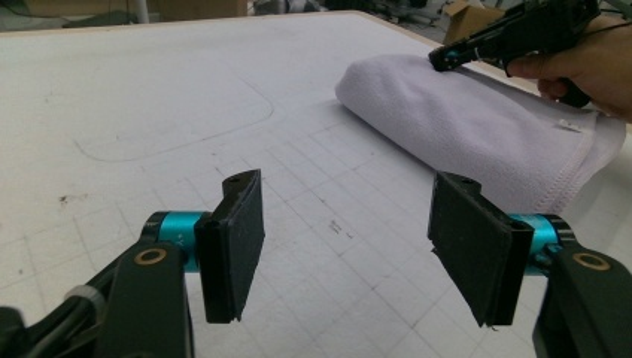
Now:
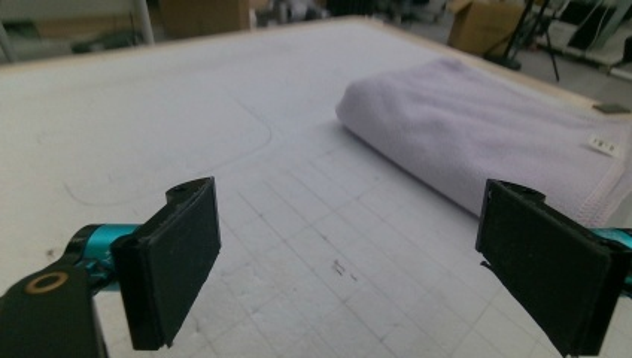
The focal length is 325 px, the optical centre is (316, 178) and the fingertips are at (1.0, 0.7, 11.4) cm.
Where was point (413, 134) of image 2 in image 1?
[408, 111]
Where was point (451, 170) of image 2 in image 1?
[443, 144]
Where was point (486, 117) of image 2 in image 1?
[475, 100]
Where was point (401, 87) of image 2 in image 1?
[398, 69]
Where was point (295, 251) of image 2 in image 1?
[295, 210]
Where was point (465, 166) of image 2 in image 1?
[455, 141]
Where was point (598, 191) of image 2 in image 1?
[571, 162]
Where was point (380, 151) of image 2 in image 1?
[377, 128]
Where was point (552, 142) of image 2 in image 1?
[531, 122]
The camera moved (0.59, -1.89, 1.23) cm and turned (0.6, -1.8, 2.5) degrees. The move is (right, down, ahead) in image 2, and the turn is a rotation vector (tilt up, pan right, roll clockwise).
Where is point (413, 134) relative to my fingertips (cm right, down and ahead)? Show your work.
In image 1: (408, 111)
Lens distortion: small
Without the rotation = (408, 111) rotated by (-0.6, 1.8, -2.5) degrees = (416, 110)
Disparity in y = 110 - 134 = -24 px
Pixels from centre = 110 - 178 = -68 px
Depth = (focal length × move down - pixels from centre × move ahead) / disparity = (325 × (-1.89) - (-68) × 1.23) / (-24) = (-614.25 - (-83.64)) / (-24) = -530.61 / (-24) = 22.1 cm
Right of the camera = (x - centre x) × depth / focal length = (413 - 316) × 22.1 / 325 = 6.6 cm
Down from the camera = (y - centre y) × depth / focal length = (134 - 178) × 22.1 / 325 = -3.0 cm
Offset = (right, down, depth) - fingertips = (6.6, -3.0, 22.1) - (1.0, 0.7, 11.4) = (5.6, -3.7, 10.7) cm
Would the fingertips close on that exact spot? no
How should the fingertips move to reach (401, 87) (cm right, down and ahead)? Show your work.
In image 1: (398, 69)
Lens distortion: small
Without the rotation = (398, 69) rotated by (-0.6, 1.8, -2.5) degrees = (404, 68)
Disparity in y = 68 - 87 = -19 px
Pixels from centre = 68 - 178 = -110 px
Depth = (focal length × move down - pixels from centre × move ahead) / disparity = (325 × (-1.89) - (-110) × 1.23) / (-19) = (-614.25 - (-135.3)) / (-19) = -478.95 / (-19) = 25.2 cm
Right of the camera = (x - centre x) × depth / focal length = (401 - 316) × 25.2 / 325 = 6.6 cm
Down from the camera = (y - centre y) × depth / focal length = (87 - 178) × 25.2 / 325 = -7.1 cm
Offset = (right, down, depth) - fingertips = (6.6, -7.1, 25.2) - (1.0, 0.7, 11.4) = (5.6, -7.8, 13.8) cm
Would the fingertips close on that exact spot? no
